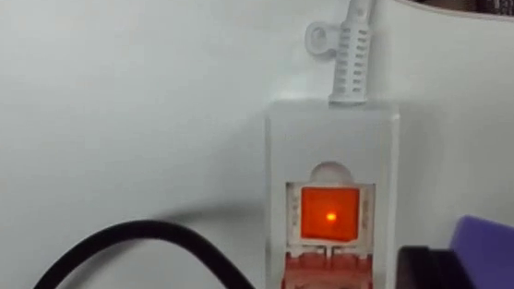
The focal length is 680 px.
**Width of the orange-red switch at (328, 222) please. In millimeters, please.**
Roughly 21 mm.

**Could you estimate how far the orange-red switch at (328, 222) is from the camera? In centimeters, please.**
Close to 25.1 cm.

